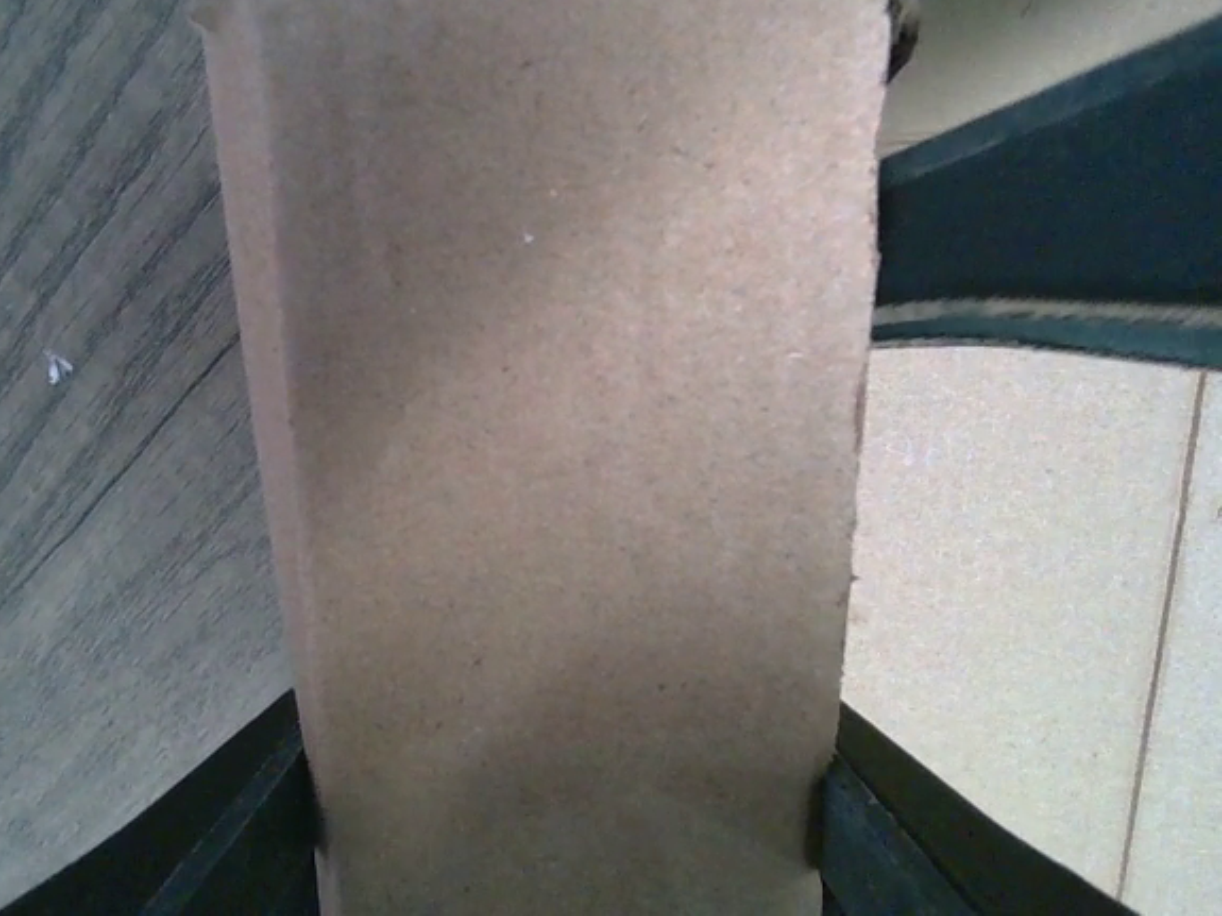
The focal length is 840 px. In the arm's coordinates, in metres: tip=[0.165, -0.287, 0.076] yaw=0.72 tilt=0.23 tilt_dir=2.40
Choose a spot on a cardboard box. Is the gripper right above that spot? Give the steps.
Cardboard box: at (553, 198)
Going straight down, the gripper lands at: (555, 716)
Offset right in the image ≈ 0.001 m
Offset up in the image ≈ 0.056 m
Image right, in the arm's axes = (cos(yaw), sin(yaw)) = (cos(0.72), sin(0.72)) = (0.752, 0.659)
Image up, in the arm's axes = (-sin(yaw), cos(yaw)) = (-0.659, 0.752)
Move = offset right × image right + offset up × image up = 0.001 × (0.752, 0.659) + 0.056 × (-0.659, 0.752) = (-0.036, 0.043) m
Target = tip + move = (0.165, -0.287) + (-0.036, 0.043) = (0.129, -0.244) m
Length of the move = √((-0.036)² + 0.043²) = 0.056 m
Lined up (within 0.02 m)? 0.056 ≥ 0.02, so no
